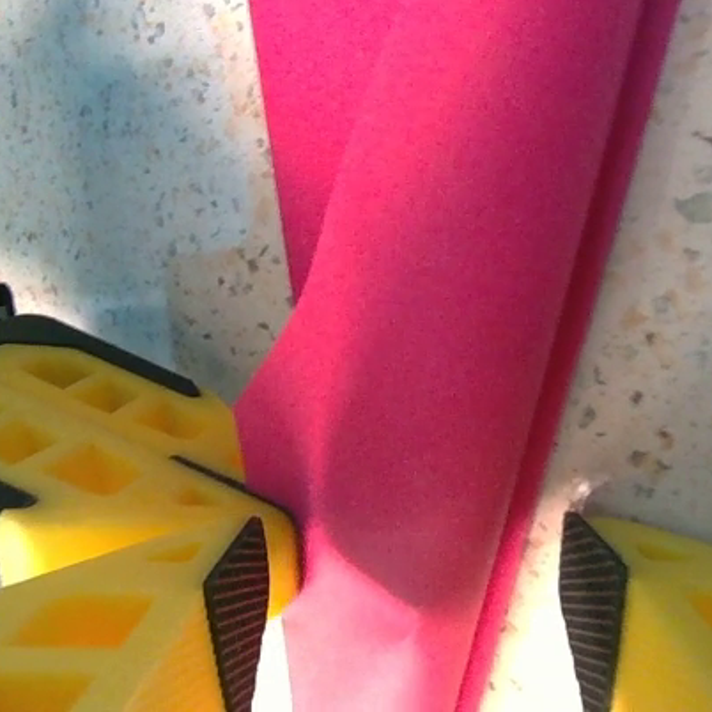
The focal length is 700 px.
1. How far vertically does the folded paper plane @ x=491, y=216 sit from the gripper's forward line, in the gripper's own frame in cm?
4.5 centimeters up
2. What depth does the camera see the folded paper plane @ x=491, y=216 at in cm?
7.8 centimeters
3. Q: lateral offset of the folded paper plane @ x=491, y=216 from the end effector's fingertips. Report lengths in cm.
0.8 centimeters right
